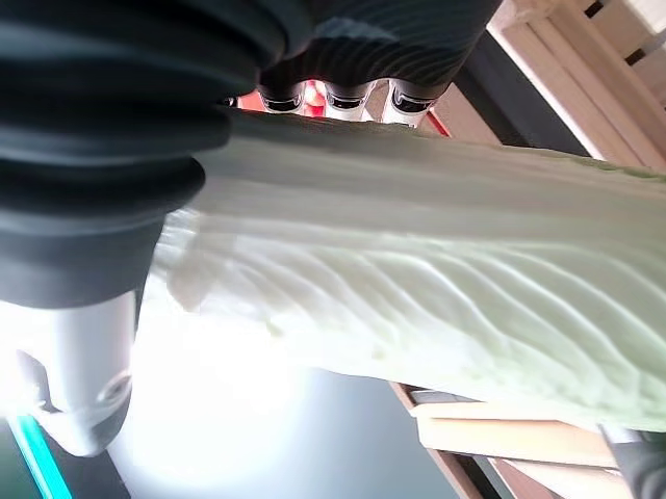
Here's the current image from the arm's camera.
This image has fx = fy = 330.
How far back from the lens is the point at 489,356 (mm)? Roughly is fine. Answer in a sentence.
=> The point at 489,356 sits 80 millimeters from the camera.
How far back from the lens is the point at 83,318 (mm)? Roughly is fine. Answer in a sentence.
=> The point at 83,318 sits 63 millimeters from the camera.
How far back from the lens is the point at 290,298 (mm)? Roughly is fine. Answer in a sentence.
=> The point at 290,298 sits 84 millimeters from the camera.
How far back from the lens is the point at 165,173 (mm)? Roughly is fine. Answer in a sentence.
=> The point at 165,173 sits 58 millimeters from the camera.
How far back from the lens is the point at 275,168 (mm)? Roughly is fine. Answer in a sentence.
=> The point at 275,168 sits 85 millimeters from the camera.
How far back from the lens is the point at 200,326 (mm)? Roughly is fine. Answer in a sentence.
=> The point at 200,326 sits 89 millimeters from the camera.
